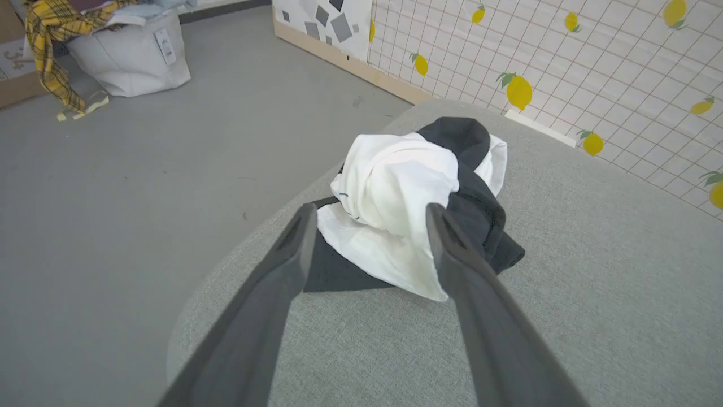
Where, left or right, would the pale bag at 121,57 be in a left-right mirrored copy of the picture?
=> Right.
In standard image coordinates, is the x value of the pale bag at 121,57 less than half the image width?
=> Yes.
